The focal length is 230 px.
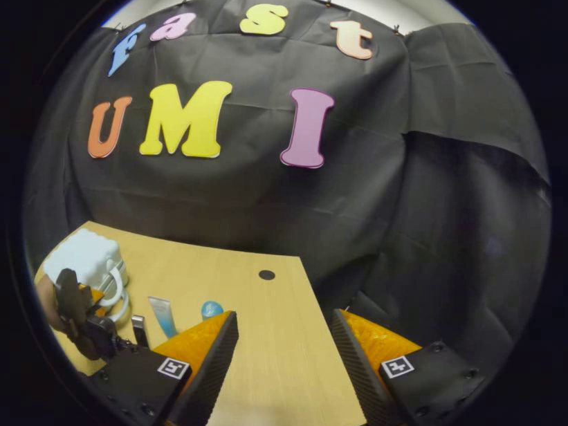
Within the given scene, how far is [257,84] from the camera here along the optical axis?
66.3 cm

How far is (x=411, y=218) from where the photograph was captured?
0.845 m

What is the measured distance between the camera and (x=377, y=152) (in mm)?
828

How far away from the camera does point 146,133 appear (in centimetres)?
67.9

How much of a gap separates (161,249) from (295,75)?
89.0 centimetres

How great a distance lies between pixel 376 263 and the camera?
3.318 ft

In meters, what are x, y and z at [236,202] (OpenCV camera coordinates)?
(-0.171, -0.045, 0.784)

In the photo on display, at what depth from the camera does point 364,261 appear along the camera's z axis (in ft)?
3.200

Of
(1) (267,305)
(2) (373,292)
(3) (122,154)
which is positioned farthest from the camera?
(2) (373,292)

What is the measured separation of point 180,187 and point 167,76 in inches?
21.12

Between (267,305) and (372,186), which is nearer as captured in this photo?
(267,305)

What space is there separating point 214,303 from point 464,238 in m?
0.836

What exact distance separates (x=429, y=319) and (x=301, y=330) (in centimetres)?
64.7

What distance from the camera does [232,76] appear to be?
64.4 cm

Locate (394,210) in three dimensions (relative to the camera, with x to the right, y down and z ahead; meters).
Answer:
(0.514, -0.015, 0.933)

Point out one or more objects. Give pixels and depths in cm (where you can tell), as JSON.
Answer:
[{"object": "bottle", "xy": [212, 308], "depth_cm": 30.5}, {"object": "suitcase", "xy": [86, 258]}, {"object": "tube", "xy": [163, 315], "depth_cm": 31.2}]

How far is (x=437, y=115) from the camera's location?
2.165 ft

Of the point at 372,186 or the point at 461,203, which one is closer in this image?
the point at 461,203
